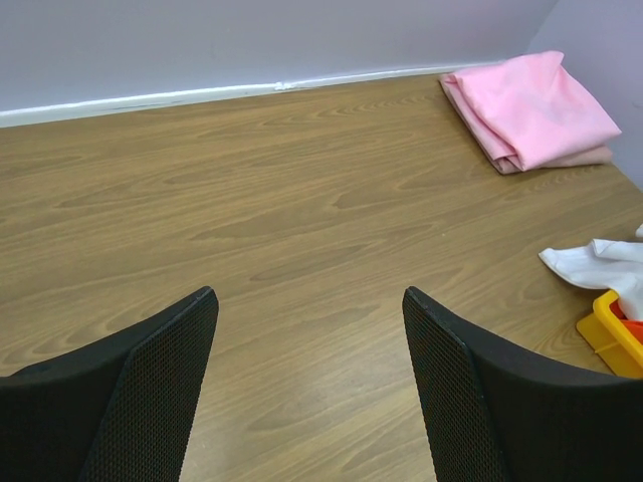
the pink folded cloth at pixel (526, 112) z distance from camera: 642 mm.
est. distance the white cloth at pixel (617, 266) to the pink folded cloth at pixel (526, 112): 285 mm.
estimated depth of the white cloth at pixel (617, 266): 505 mm.
